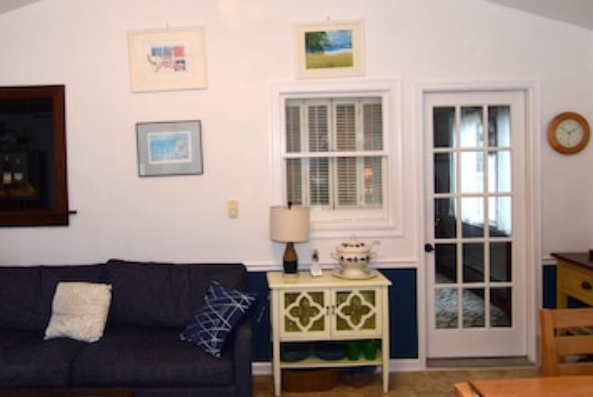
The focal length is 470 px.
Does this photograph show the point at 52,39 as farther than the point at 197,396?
Yes

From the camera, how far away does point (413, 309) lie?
3.59 metres

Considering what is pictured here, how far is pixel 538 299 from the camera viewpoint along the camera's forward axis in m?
3.70

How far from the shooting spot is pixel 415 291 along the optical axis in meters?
3.58

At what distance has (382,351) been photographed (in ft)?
10.7

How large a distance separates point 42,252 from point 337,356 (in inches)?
88.2

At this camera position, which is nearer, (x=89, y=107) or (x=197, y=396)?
(x=197, y=396)

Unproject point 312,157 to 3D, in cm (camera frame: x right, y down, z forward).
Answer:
(10, -31, 352)

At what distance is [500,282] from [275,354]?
71.1 inches

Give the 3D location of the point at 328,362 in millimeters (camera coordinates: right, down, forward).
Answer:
(195, 1074, 3223)

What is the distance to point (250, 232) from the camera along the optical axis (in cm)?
345

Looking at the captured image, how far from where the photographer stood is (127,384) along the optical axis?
256 cm

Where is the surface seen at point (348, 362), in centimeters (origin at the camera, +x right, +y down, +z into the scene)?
(33, 107, 323)

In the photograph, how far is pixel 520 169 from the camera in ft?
12.0

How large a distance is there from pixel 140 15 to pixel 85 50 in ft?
1.56

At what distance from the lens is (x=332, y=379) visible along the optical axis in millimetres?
3259

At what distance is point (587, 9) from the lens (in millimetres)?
3258

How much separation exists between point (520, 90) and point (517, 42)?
34 centimetres

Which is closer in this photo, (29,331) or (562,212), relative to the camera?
(29,331)

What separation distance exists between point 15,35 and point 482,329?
4.08 metres

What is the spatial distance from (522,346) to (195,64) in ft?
10.5
